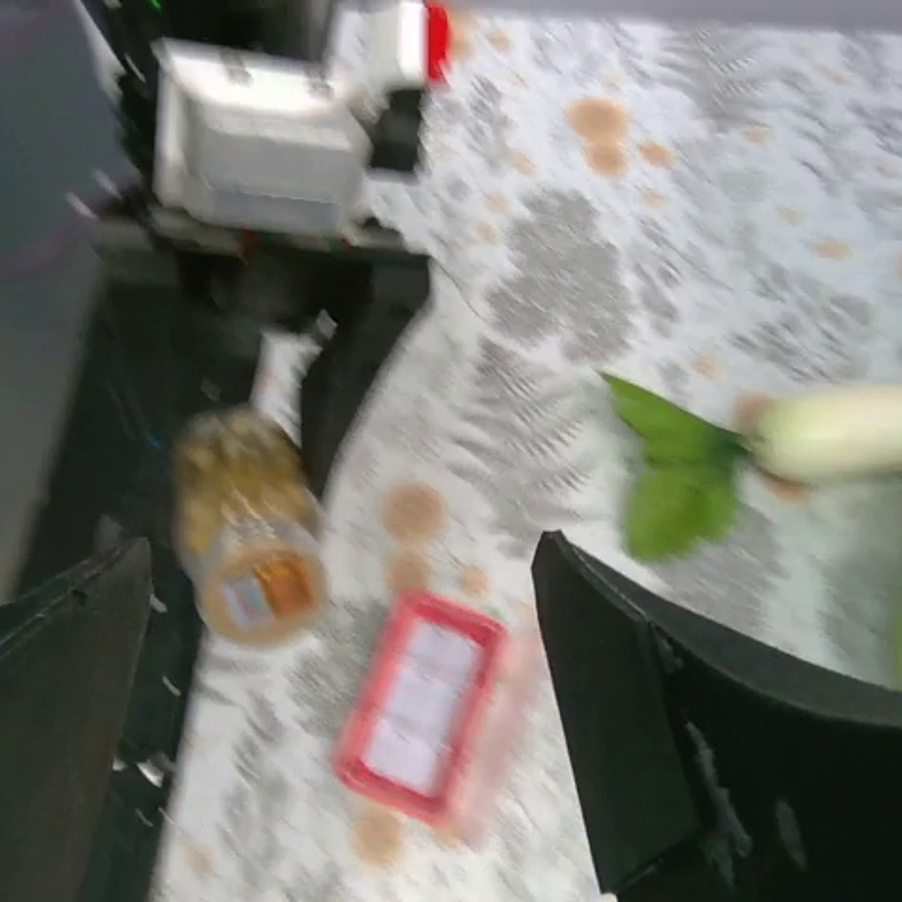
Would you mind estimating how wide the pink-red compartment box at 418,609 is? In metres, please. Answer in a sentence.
Side to side, the width of the pink-red compartment box at 418,609 is about 0.065 m.
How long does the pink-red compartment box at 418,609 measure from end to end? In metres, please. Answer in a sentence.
The estimated length of the pink-red compartment box at 418,609 is 0.114 m.
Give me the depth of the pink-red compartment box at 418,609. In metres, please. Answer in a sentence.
The camera depth at the pink-red compartment box at 418,609 is 0.438 m.
